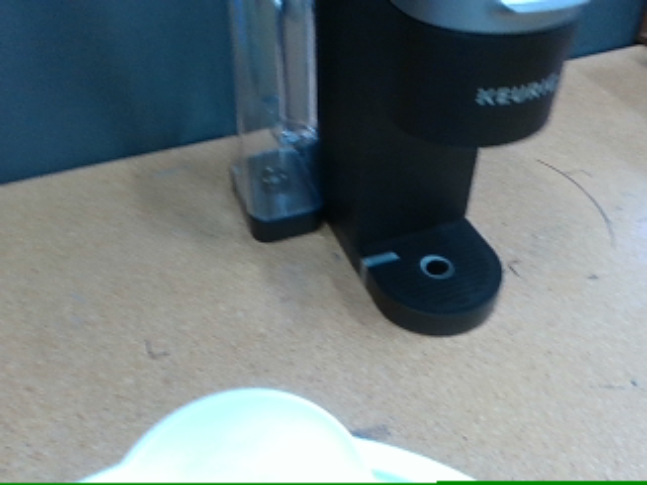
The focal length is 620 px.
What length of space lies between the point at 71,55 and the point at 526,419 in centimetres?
57.0

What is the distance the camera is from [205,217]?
25.76 inches

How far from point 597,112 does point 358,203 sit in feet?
1.443

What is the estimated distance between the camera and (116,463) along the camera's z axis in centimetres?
44.9

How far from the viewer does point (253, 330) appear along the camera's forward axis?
54.0 centimetres

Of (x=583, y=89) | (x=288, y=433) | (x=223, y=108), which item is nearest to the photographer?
(x=288, y=433)

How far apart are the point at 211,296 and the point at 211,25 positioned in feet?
1.060

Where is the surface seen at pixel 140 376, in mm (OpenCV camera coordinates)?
(-156, 109, 504)

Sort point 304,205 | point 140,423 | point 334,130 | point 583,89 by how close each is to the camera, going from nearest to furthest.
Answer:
point 140,423 → point 334,130 → point 304,205 → point 583,89

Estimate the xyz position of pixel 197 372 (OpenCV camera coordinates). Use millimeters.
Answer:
(-112, 107, 507)

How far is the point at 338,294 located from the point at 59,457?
26.0cm

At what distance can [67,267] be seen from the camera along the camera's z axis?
59.9 cm

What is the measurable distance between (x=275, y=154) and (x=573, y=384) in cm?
32.1

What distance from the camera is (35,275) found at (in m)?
0.590

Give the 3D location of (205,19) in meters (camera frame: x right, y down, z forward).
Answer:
(-0.143, -0.249, 0.695)

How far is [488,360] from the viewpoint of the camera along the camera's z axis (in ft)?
1.695

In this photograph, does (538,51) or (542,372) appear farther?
(542,372)

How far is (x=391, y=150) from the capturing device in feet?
1.695

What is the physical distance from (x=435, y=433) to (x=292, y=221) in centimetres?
25.2

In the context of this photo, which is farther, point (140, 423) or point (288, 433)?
point (140, 423)

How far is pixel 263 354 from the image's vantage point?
0.521 meters

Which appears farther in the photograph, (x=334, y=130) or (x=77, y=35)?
(x=77, y=35)

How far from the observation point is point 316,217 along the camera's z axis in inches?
24.69
